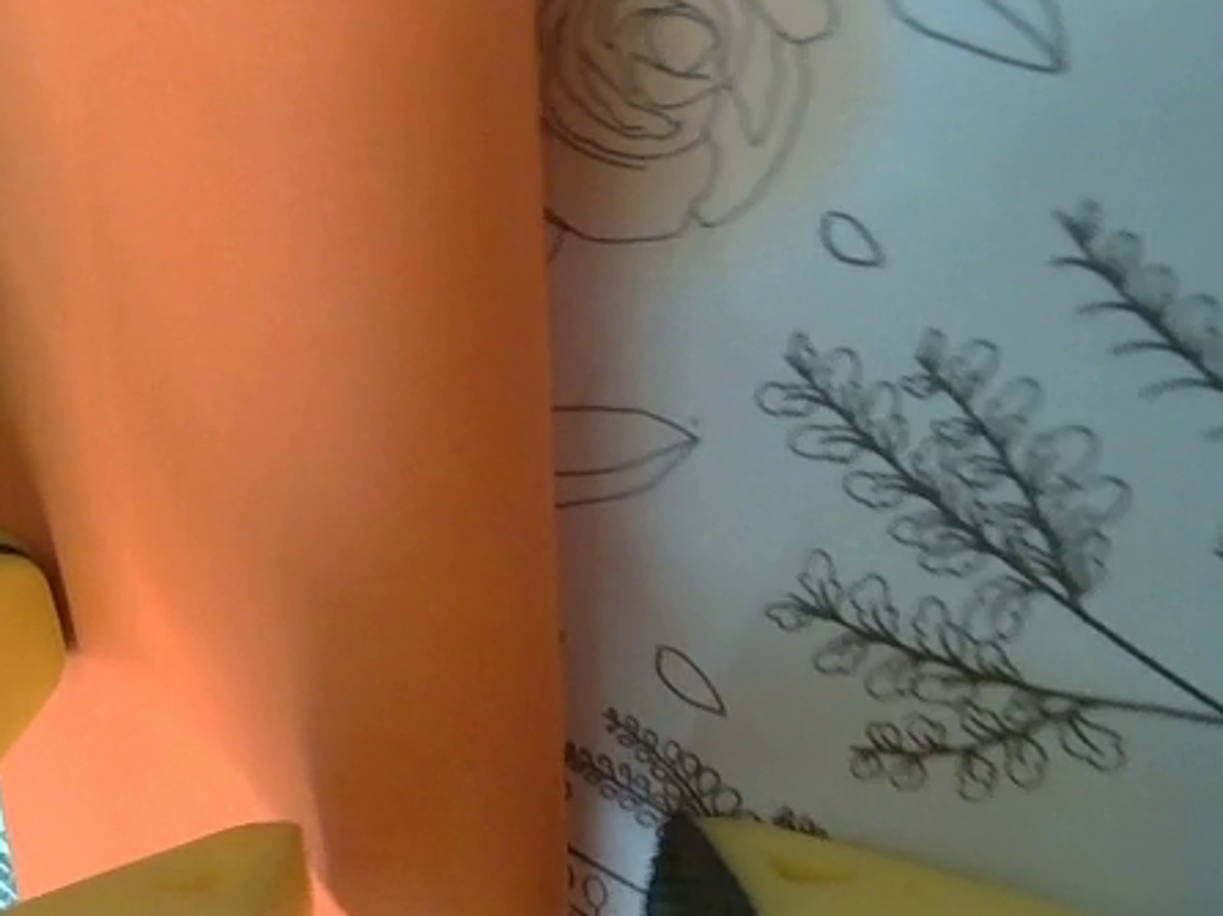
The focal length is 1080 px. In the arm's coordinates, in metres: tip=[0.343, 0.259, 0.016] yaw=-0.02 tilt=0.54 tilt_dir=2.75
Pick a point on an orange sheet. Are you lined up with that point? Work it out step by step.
Orange sheet: pixel (201, 53)
Spot straight below the gripper: (501, 864)
Gap right in the image ≈ -0.023 m
Gap up in the image ≈ 0.069 m
Image right, in the arm's axes = (cos(yaw), sin(yaw)) = (cos(-0.02), sin(-0.02)) = (1.000, -0.020)
Image up, in the arm's axes = (-sin(yaw), cos(yaw)) = (0.020, 1.000)
Move = gap right × image right + gap up × image up = -0.023 × (1.000, -0.020) + 0.069 × (0.020, 1.000) = (-0.022, 0.069) m
Goal = tip + move = (0.343, 0.259) + (-0.022, 0.069) = (0.321, 0.328) m
Distance to move = √((-0.022)² + 0.069²) = 0.072 m
Lined up (within 0.02 m)? 0.072 ≥ 0.02, so no
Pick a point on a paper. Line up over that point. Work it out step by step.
Paper: pixel (952, 190)
Spot straight below the gripper: (501, 864)
Gap right in the image ≈ 0.031 m
Gap up in the image ≈ 0.058 m
Image right, in the arm's axes = (cos(yaw), sin(yaw)) = (cos(-0.02), sin(-0.02)) = (1.000, -0.020)
Image up, in the arm's axes = (-sin(yaw), cos(yaw)) = (0.020, 1.000)
Move = gap right × image right + gap up × image up = 0.031 × (1.000, -0.020) + 0.058 × (0.020, 1.000) = (0.032, 0.057) m
Goal = tip + move = (0.343, 0.259) + (0.032, 0.057) = (0.375, 0.316) m
Distance to move = √(0.032² + 0.057²) = 0.065 m
Lined up before the move (within 0.02 m)? 0.065 ≥ 0.02, so no
